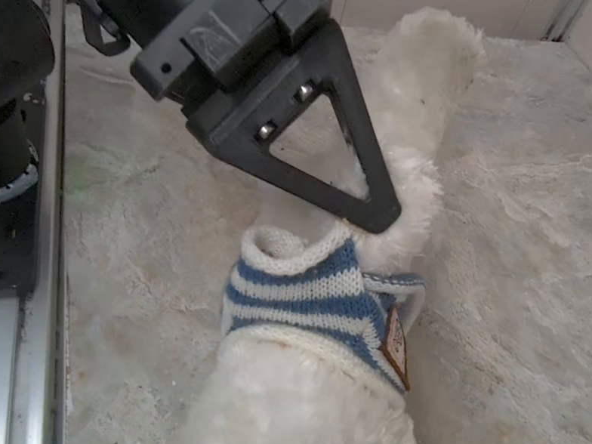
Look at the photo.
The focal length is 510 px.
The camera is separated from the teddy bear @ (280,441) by 18.8 centimetres.
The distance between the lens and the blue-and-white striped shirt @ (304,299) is 20.7 centimetres.
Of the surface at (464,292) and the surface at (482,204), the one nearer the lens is the surface at (464,292).
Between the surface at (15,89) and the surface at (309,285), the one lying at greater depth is the surface at (15,89).
